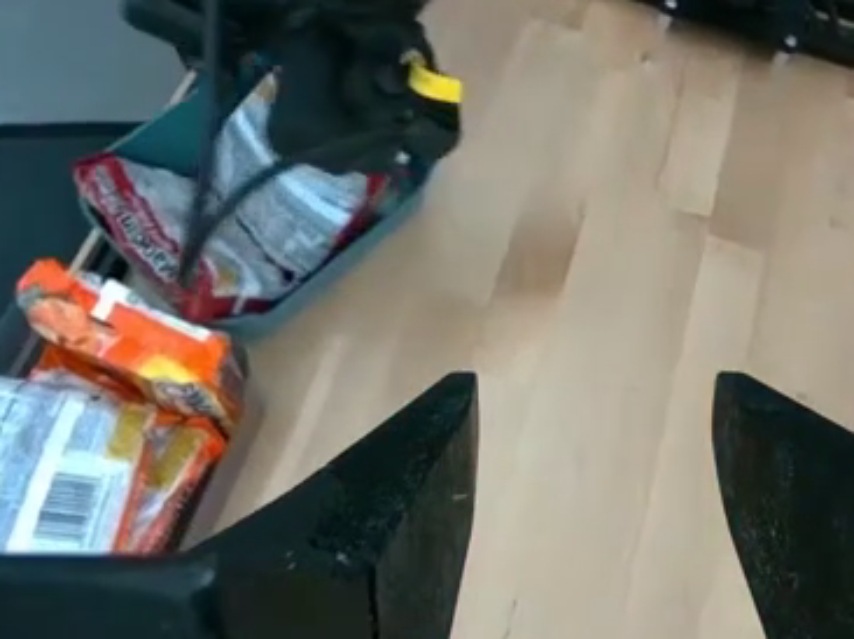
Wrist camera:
Question: After rotating the image 180 degrees, would the red-silver Maruchan packet @ (15,481) be shown lower than the orange packet @ (129,343)?
A) yes B) no
Answer: B)

Question: Should a hand pushing the red-silver Maruchan packet @ (15,481) toward the gripper rest on its right side, camera's view?
A) yes B) no
Answer: B)

Question: With 12 o'clock as straight ahead, which is closer to the direction of the red-silver Maruchan packet @ (15,481) for a viewer in front of the camera looking back at it: 3 o'clock or 9 o'clock?
A) 9 o'clock B) 3 o'clock
Answer: B)

